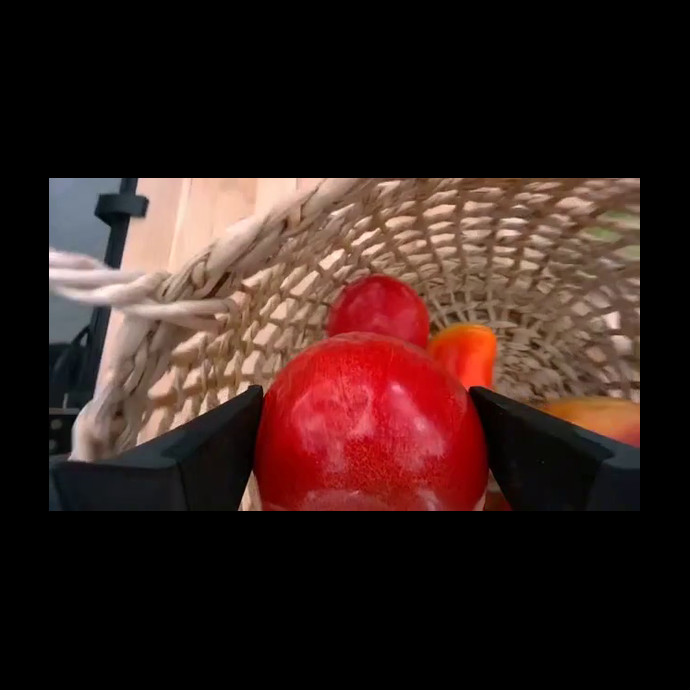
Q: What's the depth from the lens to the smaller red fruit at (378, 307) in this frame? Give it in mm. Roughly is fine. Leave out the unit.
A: 217
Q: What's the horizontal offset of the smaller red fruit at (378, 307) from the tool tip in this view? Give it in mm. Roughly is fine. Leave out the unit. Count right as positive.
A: +15
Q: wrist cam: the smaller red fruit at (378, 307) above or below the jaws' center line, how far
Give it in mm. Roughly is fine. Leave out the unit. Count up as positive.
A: +5
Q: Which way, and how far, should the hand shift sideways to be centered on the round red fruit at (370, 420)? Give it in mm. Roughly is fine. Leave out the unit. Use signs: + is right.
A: -3
